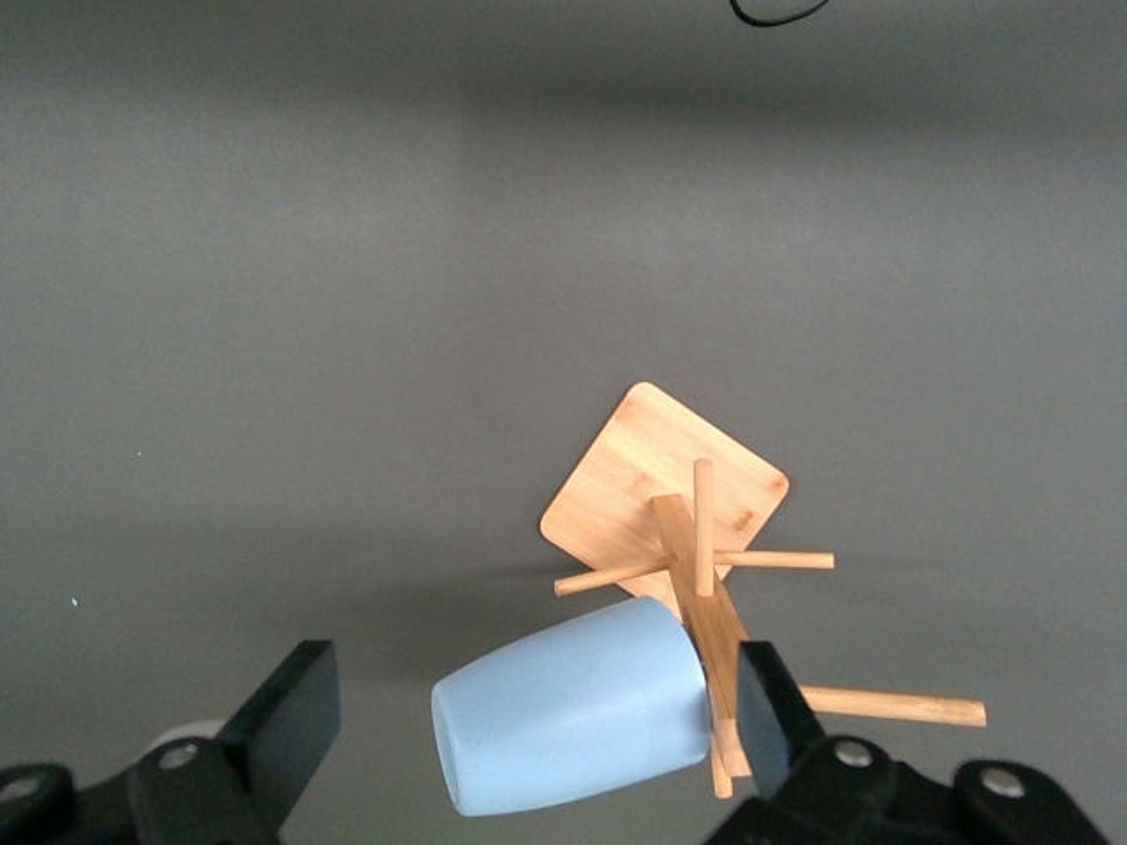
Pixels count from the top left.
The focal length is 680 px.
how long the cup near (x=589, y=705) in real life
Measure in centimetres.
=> 11.5
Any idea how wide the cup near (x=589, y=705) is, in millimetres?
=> 70
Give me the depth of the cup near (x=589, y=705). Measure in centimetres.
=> 27.7
